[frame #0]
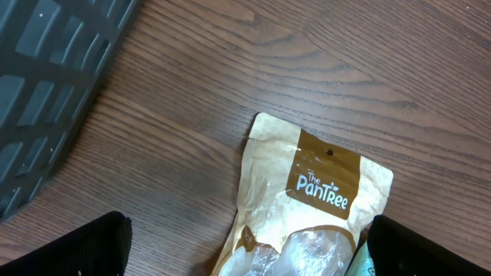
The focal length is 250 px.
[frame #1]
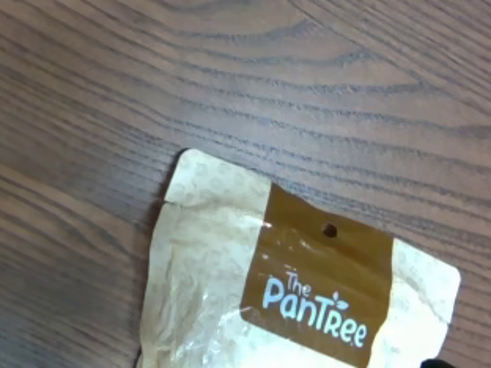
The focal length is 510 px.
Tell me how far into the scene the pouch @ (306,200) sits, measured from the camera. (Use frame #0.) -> around 21.3cm
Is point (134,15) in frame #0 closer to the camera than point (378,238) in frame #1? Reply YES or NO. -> YES
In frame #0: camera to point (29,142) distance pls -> around 15.3cm
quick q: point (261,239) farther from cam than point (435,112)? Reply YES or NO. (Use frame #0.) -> NO
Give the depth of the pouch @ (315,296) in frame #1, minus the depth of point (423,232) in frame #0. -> -3.8cm
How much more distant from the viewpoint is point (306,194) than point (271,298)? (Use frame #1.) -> around 3.5cm
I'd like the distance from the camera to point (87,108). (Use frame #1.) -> around 22.3cm
